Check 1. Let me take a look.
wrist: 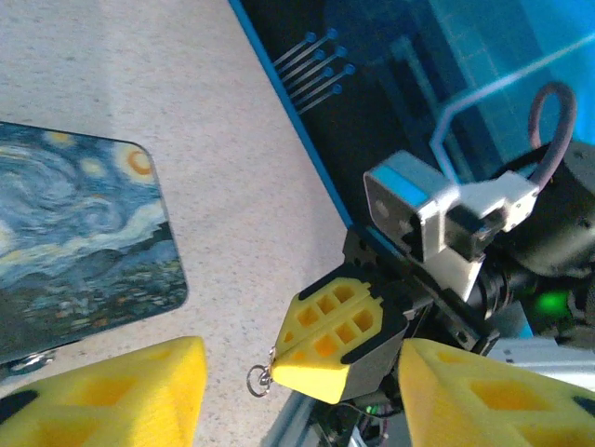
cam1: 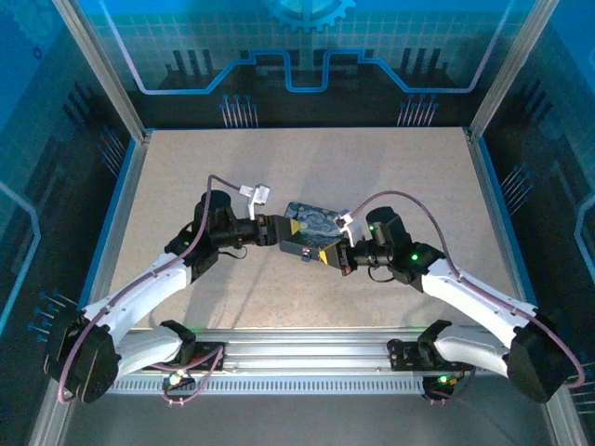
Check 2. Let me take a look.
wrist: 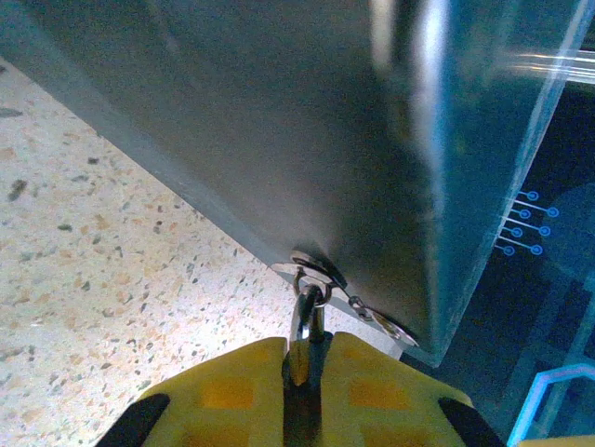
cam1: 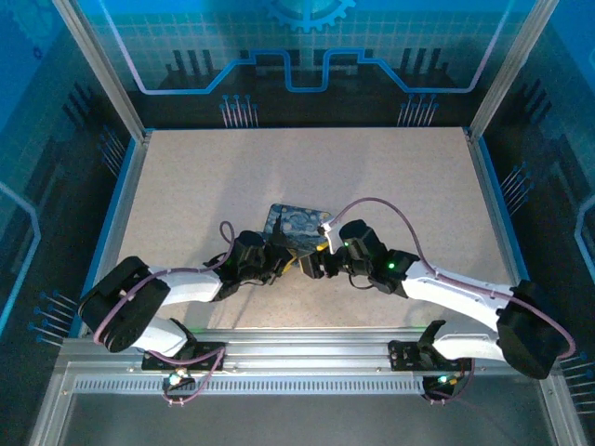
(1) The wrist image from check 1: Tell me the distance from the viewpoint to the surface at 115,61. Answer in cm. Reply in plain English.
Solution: It's roughly 38.9 cm from the lens.
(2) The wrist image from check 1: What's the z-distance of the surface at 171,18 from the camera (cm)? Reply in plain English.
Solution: 50.3 cm or so.
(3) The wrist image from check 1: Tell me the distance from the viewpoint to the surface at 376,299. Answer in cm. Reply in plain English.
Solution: The depth is 19.1 cm.
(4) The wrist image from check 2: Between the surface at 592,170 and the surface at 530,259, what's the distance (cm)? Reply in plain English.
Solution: Roughly 18.8 cm.
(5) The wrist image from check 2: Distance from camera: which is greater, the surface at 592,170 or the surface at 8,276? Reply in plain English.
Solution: The farther one is the surface at 592,170.
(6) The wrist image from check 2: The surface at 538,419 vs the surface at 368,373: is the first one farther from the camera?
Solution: yes
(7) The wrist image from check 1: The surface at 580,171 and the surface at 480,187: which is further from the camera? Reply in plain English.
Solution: It would be the surface at 580,171.
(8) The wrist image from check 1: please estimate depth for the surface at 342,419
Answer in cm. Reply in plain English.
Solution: It's 45.4 cm away.
